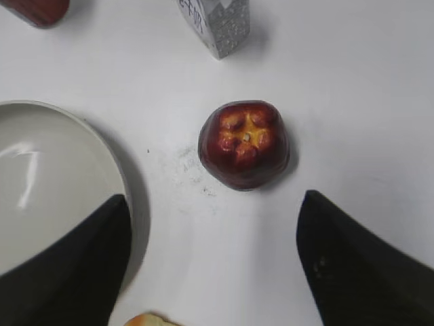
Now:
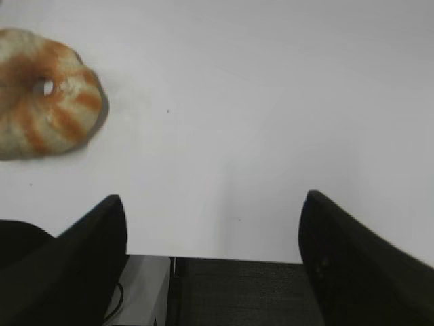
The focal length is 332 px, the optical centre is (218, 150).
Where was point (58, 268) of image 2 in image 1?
on the gripper
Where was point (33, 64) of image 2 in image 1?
out of view
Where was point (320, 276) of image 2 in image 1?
on the gripper
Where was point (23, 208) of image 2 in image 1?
out of view
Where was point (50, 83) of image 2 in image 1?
out of view
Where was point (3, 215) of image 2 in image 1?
out of view
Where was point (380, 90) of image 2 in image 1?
out of view
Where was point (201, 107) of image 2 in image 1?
out of view
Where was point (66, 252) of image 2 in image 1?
on the gripper
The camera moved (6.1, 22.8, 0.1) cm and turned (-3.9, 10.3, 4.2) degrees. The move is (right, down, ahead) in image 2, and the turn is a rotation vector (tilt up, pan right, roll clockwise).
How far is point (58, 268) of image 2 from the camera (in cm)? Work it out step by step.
Match in image 1: it moves with the camera, so can't triangulate
Depth ~ 7.4 cm
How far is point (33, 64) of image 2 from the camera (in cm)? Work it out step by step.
Match in image 1: out of view, so can't triangulate
Depth ~ 26.2 cm
